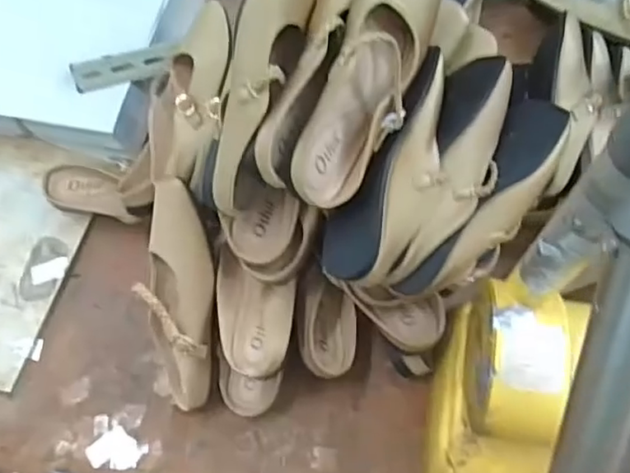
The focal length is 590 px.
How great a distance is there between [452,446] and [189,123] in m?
0.407

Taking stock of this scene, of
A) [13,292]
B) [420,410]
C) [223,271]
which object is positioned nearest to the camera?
[223,271]

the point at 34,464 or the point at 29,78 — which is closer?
the point at 34,464

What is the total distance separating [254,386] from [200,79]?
0.323 meters

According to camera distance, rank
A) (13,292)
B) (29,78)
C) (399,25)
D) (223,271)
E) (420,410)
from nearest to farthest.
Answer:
(399,25) < (223,271) < (420,410) < (13,292) < (29,78)

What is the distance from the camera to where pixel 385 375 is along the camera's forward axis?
2.056 feet

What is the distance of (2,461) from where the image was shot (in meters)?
0.623

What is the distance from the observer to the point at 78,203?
682 millimetres

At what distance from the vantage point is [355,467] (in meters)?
0.603

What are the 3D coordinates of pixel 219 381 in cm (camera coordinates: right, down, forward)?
(-9.6, 14.7, 60.8)

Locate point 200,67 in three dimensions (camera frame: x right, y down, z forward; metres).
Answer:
(-0.120, -0.177, 0.618)

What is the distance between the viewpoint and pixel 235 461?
1.985 feet

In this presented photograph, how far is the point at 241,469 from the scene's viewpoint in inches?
23.72

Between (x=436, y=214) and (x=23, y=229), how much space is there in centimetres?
48.8

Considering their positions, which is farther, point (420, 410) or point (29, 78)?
point (29, 78)

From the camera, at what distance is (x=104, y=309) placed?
2.203ft

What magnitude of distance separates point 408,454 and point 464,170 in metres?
0.295

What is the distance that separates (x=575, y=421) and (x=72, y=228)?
59.9cm

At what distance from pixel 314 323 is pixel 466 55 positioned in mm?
301

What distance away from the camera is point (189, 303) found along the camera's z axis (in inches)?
21.74

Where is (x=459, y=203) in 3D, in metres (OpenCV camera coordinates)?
(0.122, -0.028, 0.495)

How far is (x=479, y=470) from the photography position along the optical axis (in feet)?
1.735

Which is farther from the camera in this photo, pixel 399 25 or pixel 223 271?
pixel 223 271
